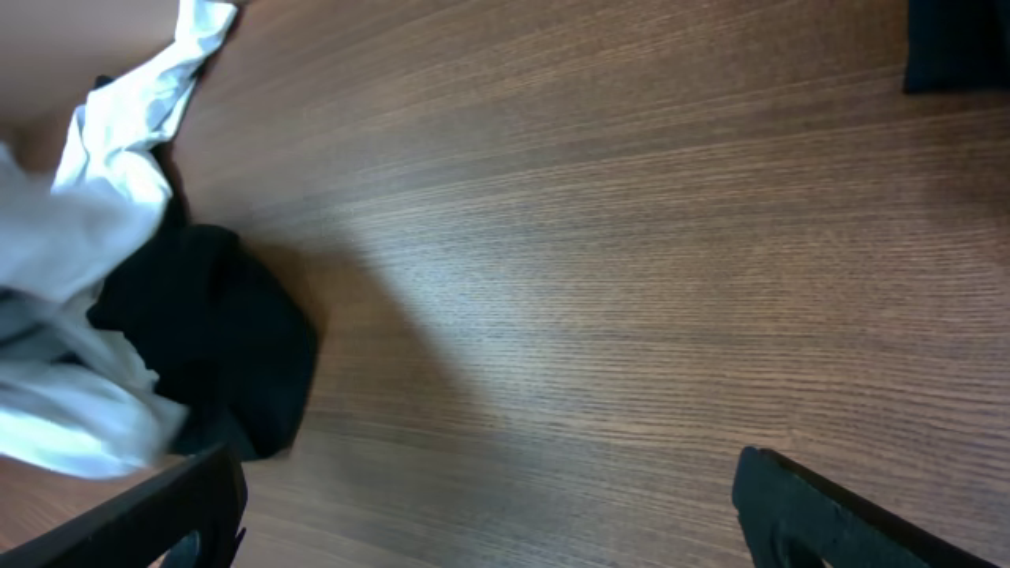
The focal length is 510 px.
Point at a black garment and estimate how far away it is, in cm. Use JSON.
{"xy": [212, 322], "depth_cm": 38.7}
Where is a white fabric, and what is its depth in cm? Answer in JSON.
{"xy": [89, 426], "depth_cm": 33.8}
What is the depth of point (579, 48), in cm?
30.3
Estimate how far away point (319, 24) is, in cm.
43.6
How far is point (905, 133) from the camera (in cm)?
21.6
